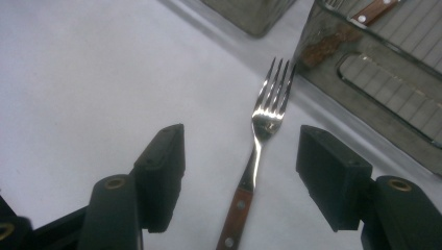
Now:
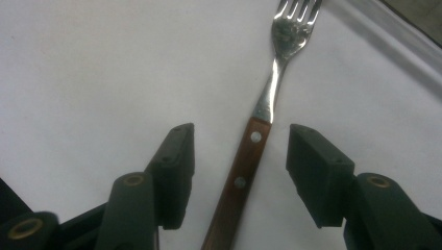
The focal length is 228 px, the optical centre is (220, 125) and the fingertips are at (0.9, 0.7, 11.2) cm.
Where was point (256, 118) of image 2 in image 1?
[242, 189]
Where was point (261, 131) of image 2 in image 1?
[245, 200]
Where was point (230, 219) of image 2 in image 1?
out of view
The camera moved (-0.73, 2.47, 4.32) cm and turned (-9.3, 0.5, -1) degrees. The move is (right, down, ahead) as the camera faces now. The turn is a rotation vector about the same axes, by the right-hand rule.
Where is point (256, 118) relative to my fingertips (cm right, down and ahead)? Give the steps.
Match in image 1: (242, 189)
Lens distortion: small
Corrected for the turn = (242, 189) rotated by (9.3, -0.5, 1) degrees = (239, 151)
Disparity in y = 151 − 118 = 33 px
Pixels from centre = 151 − 125 = 26 px
Depth = (focal length × move down − pixels from centre × move ahead) / disparity = (228 × 2.47 − 26 × 4.32) / 33 = (563.16 − 112.32) / 33 = 450.84 / 33 = 13.7 cm
Right of the camera = (x − centre x) × depth / focal length = (256 − 220) × 13.7 / 228 = 2.2 cm
Down from the camera = (y − centre y) × depth / focal length = (118 − 125) × 13.7 / 228 = -0.4 cm
From the fingertips = (right, down, depth) − fingertips = (2.2, -0.4, 13.7) − (0.9, 0.7, 11.2) = (1.3, -1.1, 2.5) cm
If I closed now, would that point be between the fingertips? no
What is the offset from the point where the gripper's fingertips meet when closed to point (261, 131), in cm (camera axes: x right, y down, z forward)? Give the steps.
Match in image 1: (245, 200)
Lens distortion: small
Corrected for the turn = (245, 200) rotated by (9.3, -0.5, 1) degrees = (241, 161)
Disparity in y = 161 − 131 = 30 px
Pixels from centre = 161 − 125 = 36 px
Depth = (focal length × move down − pixels from centre × move ahead) / disparity = (228 × 2.47 − 36 × 4.32) / 30 = (563.16 − 155.52) / 30 = 407.64 / 30 = 13.6 cm
Right of the camera = (x − centre x) × depth / focal length = (261 − 220) × 13.6 / 228 = 2.4 cm
Down from the camera = (y − centre y) × depth / focal length = (131 − 125) × 13.6 / 228 = 0.4 cm
From the fingertips = (right, down, depth) − fingertips = (2.4, 0.4, 13.6) − (0.9, 0.7, 11.2) = (1.5, -0.3, 2.4) cm
If I closed now, would that point be between the fingertips? no
